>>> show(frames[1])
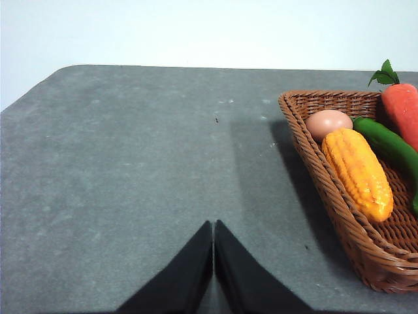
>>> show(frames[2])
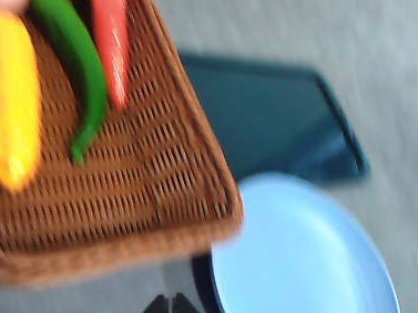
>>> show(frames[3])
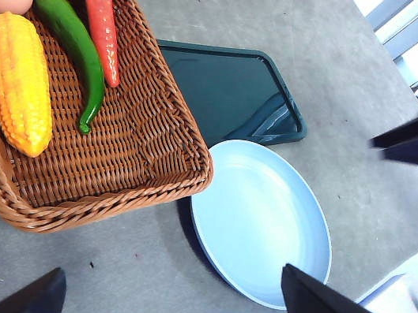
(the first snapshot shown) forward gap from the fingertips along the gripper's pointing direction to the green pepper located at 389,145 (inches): 9
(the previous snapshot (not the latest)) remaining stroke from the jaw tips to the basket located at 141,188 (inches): 10
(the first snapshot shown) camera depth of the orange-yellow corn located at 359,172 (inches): 11
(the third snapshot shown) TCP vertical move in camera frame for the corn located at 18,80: up
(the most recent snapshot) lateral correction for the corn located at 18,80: left
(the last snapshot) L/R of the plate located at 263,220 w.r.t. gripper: right
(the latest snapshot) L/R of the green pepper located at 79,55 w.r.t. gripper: left
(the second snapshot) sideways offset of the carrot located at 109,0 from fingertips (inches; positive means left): +2
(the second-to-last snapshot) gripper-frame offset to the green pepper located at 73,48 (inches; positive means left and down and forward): (+3, -1, +12)
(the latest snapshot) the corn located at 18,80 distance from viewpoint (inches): 11
